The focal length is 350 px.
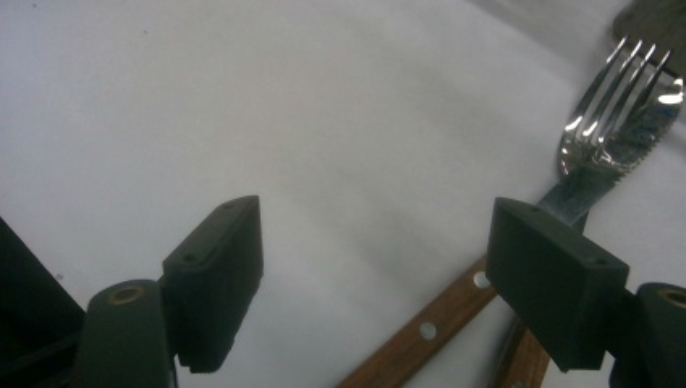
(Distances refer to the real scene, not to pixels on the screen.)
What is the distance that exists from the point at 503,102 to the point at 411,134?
43 mm

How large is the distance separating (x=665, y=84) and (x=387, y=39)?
0.387ft

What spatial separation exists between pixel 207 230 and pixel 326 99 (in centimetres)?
10.2

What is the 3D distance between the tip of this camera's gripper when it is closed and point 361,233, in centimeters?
3.8

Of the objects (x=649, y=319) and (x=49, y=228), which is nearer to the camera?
(x=649, y=319)

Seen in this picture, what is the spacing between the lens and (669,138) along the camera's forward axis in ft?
0.474

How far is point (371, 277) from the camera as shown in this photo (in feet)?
0.476

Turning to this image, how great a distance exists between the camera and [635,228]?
0.139m

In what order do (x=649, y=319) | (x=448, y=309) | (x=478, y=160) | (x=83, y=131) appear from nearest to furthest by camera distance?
(x=649, y=319)
(x=448, y=309)
(x=478, y=160)
(x=83, y=131)

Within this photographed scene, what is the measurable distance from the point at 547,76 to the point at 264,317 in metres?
0.161

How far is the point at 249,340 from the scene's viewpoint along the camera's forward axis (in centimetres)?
14.5

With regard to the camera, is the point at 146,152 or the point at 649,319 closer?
the point at 649,319

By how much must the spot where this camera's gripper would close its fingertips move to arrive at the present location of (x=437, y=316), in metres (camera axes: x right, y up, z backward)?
(0.026, -0.038, -0.015)

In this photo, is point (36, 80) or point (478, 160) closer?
point (478, 160)

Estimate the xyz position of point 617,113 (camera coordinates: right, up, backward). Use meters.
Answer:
(0.114, 0.033, -0.145)

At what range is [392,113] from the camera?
158 mm

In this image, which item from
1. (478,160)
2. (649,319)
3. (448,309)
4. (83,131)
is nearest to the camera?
(649,319)

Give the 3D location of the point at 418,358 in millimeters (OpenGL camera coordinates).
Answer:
(27, -59, -125)

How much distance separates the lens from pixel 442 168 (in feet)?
0.496

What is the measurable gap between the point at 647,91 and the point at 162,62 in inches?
8.66

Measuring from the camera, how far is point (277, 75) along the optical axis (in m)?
0.168

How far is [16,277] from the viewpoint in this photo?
6.05 inches

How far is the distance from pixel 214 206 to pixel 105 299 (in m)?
0.096

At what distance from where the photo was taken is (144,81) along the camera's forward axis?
174 millimetres

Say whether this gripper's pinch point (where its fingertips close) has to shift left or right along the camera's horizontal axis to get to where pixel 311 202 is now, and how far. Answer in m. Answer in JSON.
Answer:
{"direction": "left", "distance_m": 0.022}

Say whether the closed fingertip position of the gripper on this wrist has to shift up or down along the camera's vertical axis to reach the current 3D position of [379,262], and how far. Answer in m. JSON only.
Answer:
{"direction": "down", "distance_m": 0.022}

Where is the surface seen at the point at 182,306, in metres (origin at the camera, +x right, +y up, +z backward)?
(-0.030, -0.021, -0.066)
